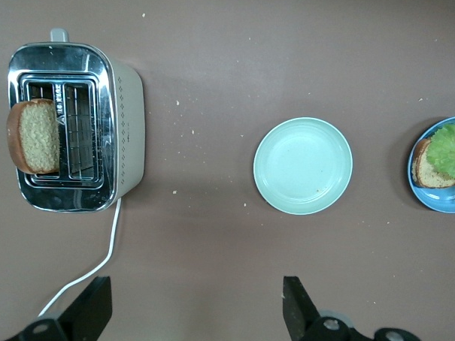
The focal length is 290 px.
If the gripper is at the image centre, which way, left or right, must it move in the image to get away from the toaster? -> right
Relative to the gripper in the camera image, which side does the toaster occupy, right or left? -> left
